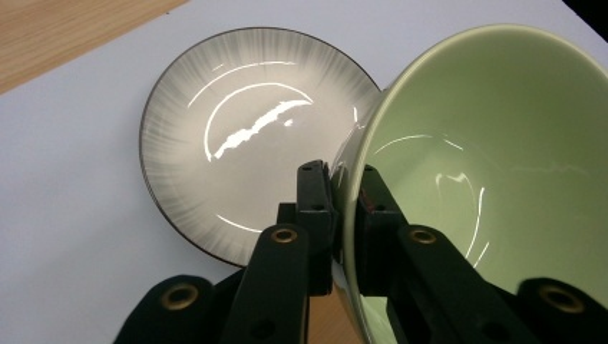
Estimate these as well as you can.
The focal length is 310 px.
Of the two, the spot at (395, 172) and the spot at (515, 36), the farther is the spot at (395, 172).
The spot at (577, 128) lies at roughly 6 inches from the camera.
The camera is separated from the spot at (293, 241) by 3 inches.
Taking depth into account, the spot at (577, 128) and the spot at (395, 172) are 4 inches apart.
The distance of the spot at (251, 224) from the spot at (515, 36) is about 9 inches.
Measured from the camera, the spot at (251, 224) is 11 inches away.
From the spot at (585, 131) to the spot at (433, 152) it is 3 inches.
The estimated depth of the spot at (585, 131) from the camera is 6 inches.
